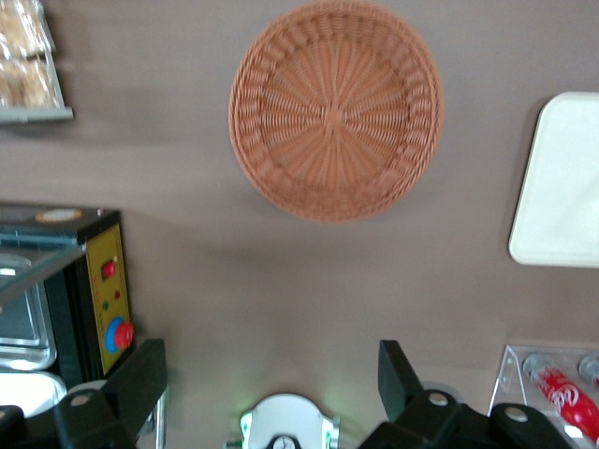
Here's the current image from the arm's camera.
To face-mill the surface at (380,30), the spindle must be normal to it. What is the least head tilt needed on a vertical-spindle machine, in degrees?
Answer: 60
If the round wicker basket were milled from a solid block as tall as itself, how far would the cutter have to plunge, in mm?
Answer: 48
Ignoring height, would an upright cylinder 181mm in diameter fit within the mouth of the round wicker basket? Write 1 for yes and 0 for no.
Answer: 1
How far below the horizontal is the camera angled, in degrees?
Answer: 72
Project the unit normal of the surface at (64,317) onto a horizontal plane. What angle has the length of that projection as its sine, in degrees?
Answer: 12
